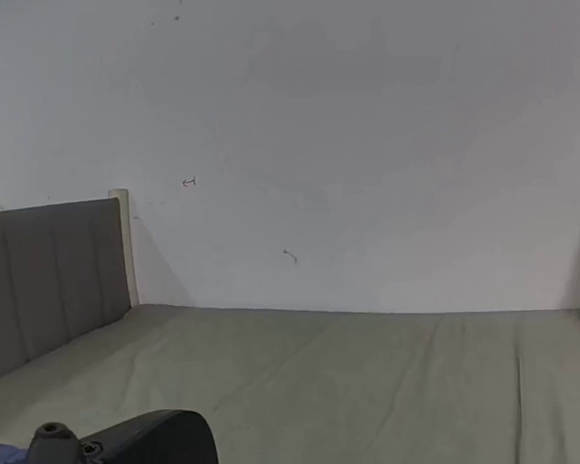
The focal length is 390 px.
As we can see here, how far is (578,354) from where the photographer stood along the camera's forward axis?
0.647 metres

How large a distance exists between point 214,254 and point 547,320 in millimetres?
1002

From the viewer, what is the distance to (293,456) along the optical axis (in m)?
0.512

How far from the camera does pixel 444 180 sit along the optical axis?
39.38 inches

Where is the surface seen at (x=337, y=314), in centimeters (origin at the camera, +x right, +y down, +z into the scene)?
(13.0, 23.5, 111.2)

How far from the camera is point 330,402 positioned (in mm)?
648

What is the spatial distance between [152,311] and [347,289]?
0.641 m

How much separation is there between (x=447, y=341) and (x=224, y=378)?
507mm

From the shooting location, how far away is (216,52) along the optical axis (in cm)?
117.2

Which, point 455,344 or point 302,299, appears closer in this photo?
point 455,344

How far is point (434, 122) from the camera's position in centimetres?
98.7

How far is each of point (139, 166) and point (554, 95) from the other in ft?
4.309

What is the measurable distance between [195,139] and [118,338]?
24.38 inches

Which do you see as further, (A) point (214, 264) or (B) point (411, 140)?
(A) point (214, 264)

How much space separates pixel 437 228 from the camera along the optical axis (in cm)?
102.4

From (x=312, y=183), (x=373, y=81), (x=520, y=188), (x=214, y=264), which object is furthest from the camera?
(x=214, y=264)

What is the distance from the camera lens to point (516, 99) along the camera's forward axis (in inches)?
35.48

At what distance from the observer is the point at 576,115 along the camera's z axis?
846mm

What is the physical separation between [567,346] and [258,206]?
2.999 ft

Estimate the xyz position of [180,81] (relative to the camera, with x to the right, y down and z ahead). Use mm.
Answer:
(-380, -468, 1223)

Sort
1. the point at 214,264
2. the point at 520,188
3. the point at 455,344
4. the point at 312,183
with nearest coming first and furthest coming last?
the point at 455,344
the point at 520,188
the point at 312,183
the point at 214,264

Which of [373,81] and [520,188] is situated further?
[373,81]

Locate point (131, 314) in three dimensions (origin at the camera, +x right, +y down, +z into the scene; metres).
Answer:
(-0.526, 0.254, 1.224)
